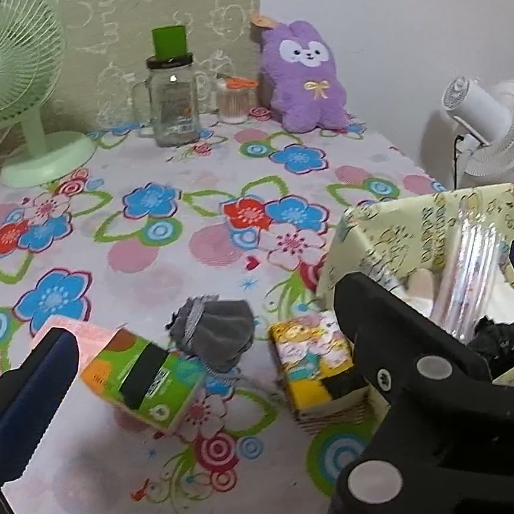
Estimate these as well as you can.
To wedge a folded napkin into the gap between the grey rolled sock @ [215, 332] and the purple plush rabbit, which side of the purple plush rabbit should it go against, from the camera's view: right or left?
Left
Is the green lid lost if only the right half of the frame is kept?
Yes
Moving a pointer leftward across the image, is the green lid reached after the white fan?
Yes
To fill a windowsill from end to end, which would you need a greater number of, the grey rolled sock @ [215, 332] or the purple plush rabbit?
The grey rolled sock
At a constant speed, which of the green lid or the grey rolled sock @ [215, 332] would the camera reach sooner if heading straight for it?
The grey rolled sock
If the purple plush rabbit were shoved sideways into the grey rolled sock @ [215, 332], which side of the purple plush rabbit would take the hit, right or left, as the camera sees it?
Left
